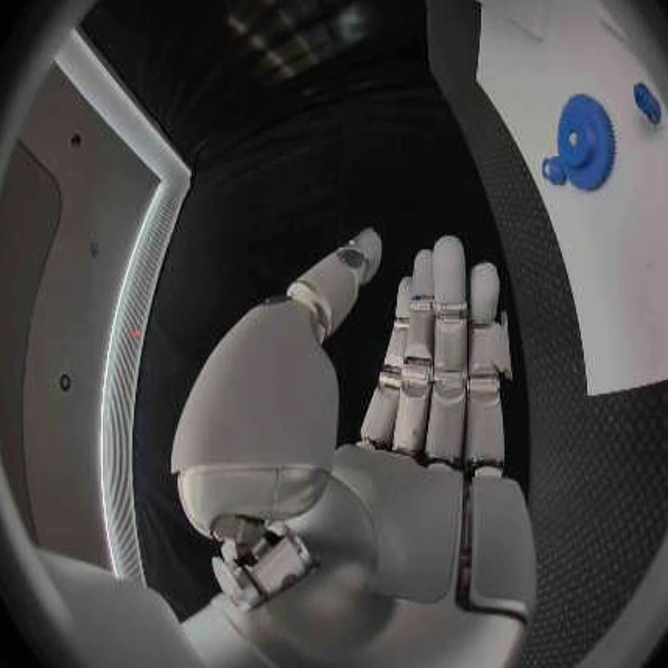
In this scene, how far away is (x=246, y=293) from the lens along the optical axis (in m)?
0.835

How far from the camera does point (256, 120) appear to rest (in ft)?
3.446

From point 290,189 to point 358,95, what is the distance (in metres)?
0.597

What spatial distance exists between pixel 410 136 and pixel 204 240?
114.1 centimetres

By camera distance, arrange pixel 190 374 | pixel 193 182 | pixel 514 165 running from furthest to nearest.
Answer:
pixel 193 182 → pixel 190 374 → pixel 514 165

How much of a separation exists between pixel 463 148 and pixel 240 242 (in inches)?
39.90

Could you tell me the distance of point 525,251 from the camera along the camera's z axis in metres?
0.186

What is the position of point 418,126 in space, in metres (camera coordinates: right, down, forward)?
(0.352, -0.722, 0.690)

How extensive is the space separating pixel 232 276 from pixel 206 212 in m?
0.561

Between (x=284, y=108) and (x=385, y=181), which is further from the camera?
(x=284, y=108)

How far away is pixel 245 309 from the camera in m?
0.818

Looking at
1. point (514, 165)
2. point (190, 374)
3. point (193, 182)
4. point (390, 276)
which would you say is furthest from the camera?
point (193, 182)

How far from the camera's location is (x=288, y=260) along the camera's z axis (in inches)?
30.90

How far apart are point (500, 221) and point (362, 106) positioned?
0.986 meters

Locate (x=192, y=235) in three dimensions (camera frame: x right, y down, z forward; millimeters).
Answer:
(-905, -486, 1109)

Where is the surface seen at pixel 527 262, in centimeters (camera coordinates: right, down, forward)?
(24.0, -7.1, 18.6)

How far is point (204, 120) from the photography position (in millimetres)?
959

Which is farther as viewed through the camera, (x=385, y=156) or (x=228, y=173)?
(x=228, y=173)

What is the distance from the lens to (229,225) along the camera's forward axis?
0.972 meters

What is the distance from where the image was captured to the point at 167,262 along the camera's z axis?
3.894 ft

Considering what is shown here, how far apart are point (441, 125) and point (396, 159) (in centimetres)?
27.0

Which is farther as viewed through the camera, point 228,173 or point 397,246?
point 228,173

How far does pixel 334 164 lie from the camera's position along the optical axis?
2.630 feet
